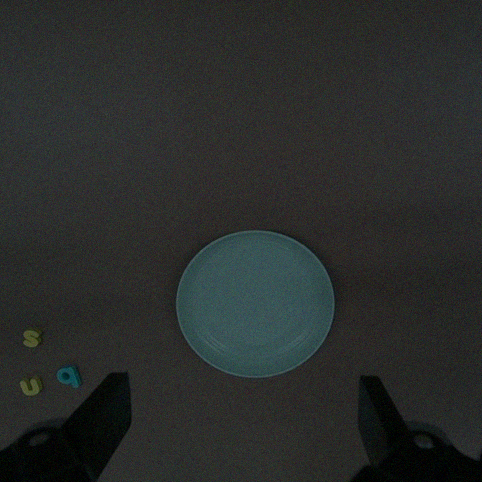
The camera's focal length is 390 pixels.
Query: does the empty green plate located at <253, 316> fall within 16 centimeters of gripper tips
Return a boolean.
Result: false
